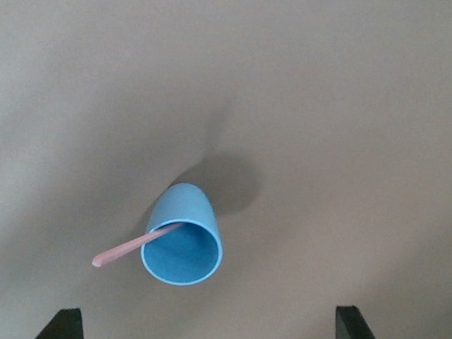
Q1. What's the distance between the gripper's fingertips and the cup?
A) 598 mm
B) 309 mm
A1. B) 309 mm

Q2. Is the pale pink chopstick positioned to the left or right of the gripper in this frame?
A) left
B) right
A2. A) left

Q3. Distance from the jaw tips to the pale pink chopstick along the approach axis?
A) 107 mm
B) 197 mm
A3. B) 197 mm

